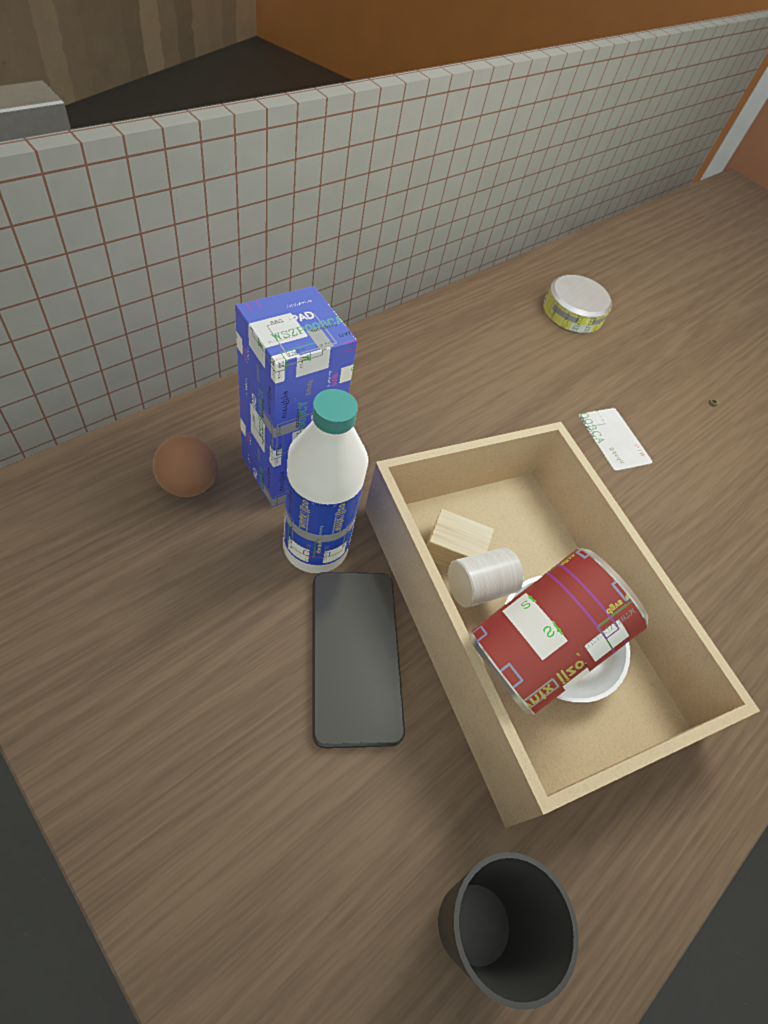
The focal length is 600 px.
Operator: Distance of point x=290, y=61 from the lens? [inches]
Robot: 126.0 inches
Operator: Which one is more in the foreground, the block at x=457, y=538 or the can at x=559, y=629?
Robot: The can
Operator: Going by depth from the camera, is the phone at x=355, y=662 the nearer one relative to point x=609, y=413?
Robot: Yes
Operator: Which sits closer to the camera, point x=353, y=979 or point x=249, y=438, in this frame?
Robot: Point x=353, y=979
Operator: Camera distance of the ball at x=185, y=466? [inches]
Robot: 20.7 inches
